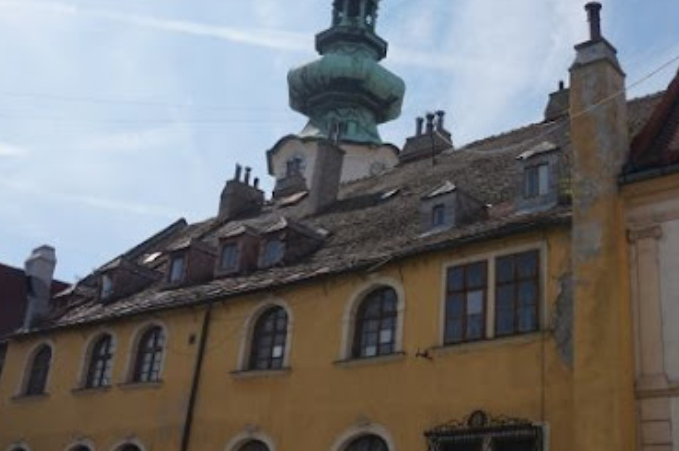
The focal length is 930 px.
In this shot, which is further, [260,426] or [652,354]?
[260,426]

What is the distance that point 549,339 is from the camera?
47.3ft

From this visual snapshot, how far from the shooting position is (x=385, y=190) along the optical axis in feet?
77.2

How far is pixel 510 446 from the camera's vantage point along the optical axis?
47.8 feet

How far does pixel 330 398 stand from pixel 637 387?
20.5 feet

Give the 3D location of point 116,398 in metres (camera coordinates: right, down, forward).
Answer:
(-5.16, 4.00, 22.49)

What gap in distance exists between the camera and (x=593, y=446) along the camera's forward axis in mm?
13003

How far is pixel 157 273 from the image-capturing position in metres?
26.5

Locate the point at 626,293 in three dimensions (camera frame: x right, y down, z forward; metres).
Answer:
(4.29, 1.02, 13.72)

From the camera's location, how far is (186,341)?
21449 millimetres

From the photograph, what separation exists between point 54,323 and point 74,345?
1857 mm

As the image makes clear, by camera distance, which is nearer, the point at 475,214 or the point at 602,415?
the point at 602,415

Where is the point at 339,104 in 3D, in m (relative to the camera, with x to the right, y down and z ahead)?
(0.01, -5.85, 44.40)

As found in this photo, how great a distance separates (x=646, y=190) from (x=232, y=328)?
9900 millimetres

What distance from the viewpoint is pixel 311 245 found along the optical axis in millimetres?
21345

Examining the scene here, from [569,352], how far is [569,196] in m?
2.95

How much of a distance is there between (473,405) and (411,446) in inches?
54.6

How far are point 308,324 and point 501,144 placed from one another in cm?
701

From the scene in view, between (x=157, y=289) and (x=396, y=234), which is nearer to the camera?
(x=396, y=234)

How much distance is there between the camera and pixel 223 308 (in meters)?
20.9

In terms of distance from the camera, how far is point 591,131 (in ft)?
48.8

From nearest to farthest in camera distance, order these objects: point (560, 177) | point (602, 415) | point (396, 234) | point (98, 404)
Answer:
point (602, 415), point (560, 177), point (396, 234), point (98, 404)

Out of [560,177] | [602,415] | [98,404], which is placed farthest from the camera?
[98,404]
